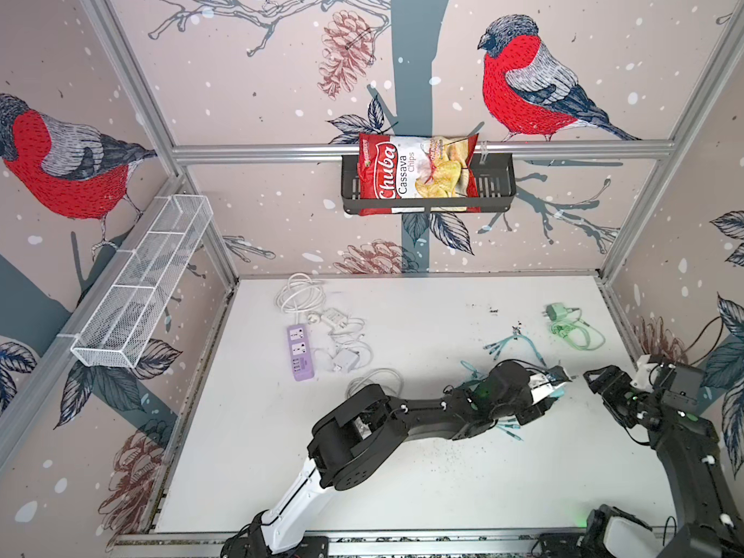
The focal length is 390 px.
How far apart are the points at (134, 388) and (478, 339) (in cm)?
83.2
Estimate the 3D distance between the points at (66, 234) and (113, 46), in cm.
39.4
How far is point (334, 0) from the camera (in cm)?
77.5
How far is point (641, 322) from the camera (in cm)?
111.9
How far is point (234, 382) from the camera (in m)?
0.999
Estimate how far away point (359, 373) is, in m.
1.006
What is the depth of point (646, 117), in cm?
92.2
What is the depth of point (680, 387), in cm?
63.4
